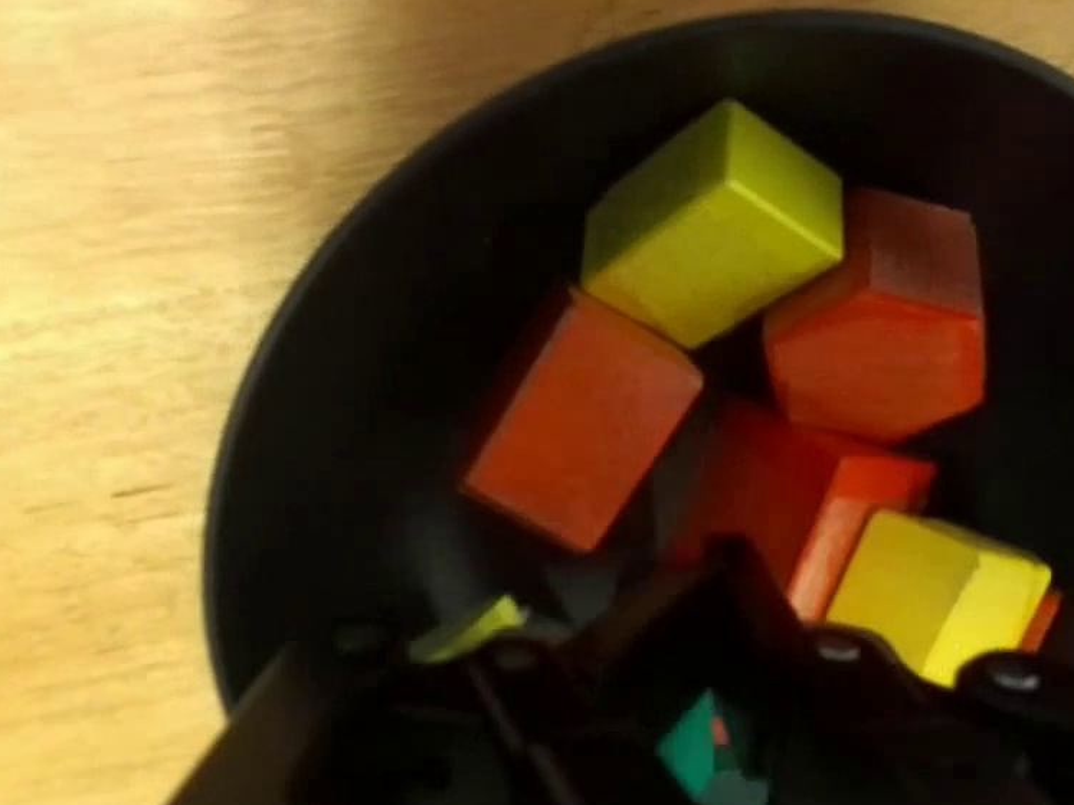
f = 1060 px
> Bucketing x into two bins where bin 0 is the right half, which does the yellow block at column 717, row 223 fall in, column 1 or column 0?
Column 0
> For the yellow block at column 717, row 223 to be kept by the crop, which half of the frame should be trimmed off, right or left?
Left
